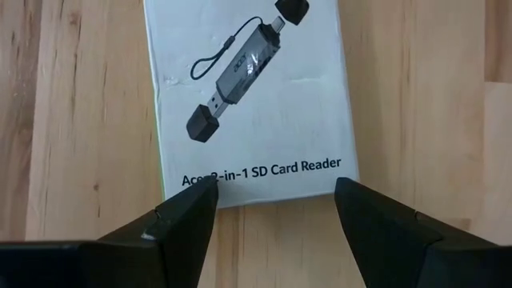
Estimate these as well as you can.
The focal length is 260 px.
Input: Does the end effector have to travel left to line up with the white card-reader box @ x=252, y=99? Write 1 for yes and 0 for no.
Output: 1
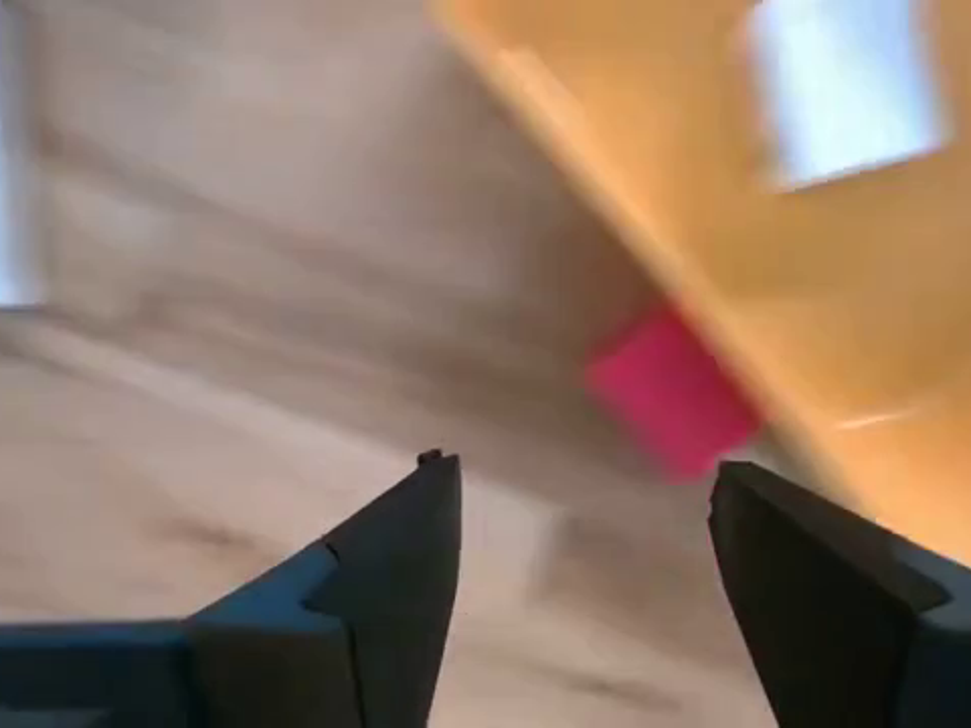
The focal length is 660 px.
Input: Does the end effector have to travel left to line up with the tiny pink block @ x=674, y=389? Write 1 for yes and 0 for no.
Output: 0
